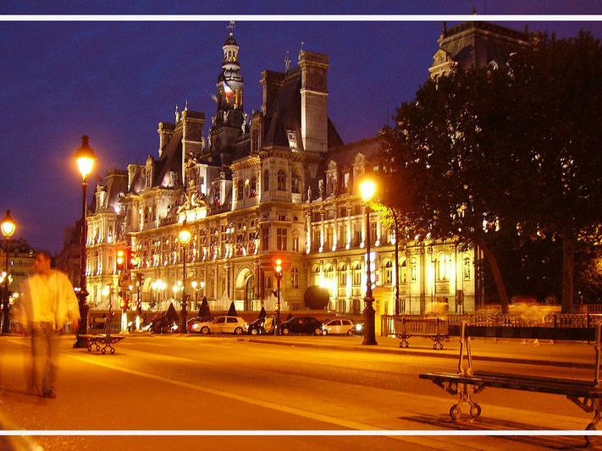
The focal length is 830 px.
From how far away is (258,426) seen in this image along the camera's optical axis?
9.30 m

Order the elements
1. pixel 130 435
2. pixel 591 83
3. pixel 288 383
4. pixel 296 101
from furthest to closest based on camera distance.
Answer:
pixel 296 101 → pixel 591 83 → pixel 288 383 → pixel 130 435

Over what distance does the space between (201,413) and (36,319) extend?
2.83 m

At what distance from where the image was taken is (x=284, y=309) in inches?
2716

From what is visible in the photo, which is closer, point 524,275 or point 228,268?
point 524,275

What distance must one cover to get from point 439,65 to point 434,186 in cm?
1929

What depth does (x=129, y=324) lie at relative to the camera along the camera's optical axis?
246ft

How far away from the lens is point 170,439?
8.48 metres

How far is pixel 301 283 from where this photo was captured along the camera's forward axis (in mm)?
70876

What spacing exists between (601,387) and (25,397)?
26.1ft

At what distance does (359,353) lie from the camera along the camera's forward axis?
83.1ft

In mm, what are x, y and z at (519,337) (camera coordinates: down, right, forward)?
(1347, 2633, 10009)

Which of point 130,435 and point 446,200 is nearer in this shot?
point 130,435

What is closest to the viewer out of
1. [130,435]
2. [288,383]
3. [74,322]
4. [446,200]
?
[130,435]

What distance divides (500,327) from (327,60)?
64.2 meters

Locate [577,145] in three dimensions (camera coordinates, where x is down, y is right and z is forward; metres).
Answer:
(-3.02, 10.40, 31.21)

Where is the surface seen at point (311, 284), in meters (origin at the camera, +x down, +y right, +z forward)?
(5.01, 0.86, 70.19)

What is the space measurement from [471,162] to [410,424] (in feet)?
89.8

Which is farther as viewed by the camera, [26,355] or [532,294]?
[532,294]

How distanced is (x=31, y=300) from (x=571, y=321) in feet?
79.7

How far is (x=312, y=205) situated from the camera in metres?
70.3

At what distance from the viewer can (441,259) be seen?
184ft

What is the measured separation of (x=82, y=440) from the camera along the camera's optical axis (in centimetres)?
852
